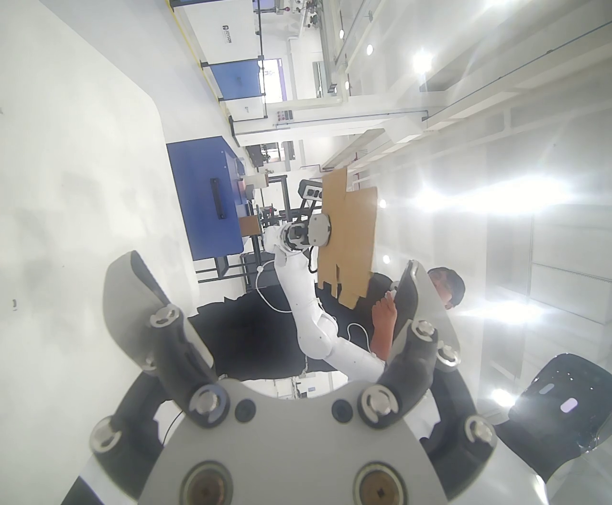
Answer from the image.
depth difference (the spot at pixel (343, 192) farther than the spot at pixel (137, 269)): 1 ft
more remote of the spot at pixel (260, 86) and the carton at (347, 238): The spot at pixel (260, 86)
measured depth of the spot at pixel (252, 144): 22 ft
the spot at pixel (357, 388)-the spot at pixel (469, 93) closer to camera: The spot at pixel (357, 388)
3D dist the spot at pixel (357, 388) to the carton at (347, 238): 1 ft
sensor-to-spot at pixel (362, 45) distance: 17 ft
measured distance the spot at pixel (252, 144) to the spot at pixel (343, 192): 24 ft
